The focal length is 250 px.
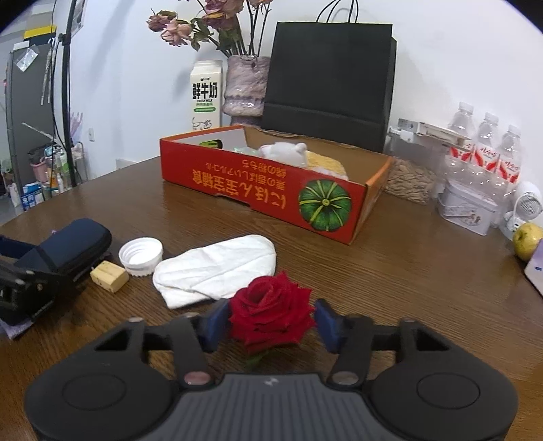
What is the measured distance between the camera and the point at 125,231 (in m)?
0.248

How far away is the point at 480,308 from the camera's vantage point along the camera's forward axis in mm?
186

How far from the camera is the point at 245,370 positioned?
5.24 inches

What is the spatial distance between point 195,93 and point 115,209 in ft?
1.137

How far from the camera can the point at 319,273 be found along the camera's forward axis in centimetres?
21.9

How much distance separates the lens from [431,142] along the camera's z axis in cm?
32.7

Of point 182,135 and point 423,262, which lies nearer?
point 423,262

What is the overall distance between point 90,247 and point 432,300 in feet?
1.022

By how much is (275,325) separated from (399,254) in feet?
0.645

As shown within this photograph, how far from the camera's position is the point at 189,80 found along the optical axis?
2.157 ft

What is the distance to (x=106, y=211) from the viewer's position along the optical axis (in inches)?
11.24

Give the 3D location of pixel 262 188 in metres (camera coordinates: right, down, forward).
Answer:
(-0.011, -0.064, 0.285)

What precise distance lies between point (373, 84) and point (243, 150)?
25.1 centimetres

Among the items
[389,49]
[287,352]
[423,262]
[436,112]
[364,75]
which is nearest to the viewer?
[287,352]

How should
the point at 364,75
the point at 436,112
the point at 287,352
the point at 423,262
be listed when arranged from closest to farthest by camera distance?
1. the point at 287,352
2. the point at 423,262
3. the point at 364,75
4. the point at 436,112

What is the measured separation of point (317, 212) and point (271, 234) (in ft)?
0.176

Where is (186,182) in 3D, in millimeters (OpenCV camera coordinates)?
(-129, -93, 353)

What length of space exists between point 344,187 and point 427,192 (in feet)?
0.855

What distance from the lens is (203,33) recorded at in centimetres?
40.6

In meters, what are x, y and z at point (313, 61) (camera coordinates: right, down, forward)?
(0.077, -0.346, 0.380)

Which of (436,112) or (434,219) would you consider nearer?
(434,219)

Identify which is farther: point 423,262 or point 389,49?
point 389,49

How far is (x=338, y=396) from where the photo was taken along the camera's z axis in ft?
0.161
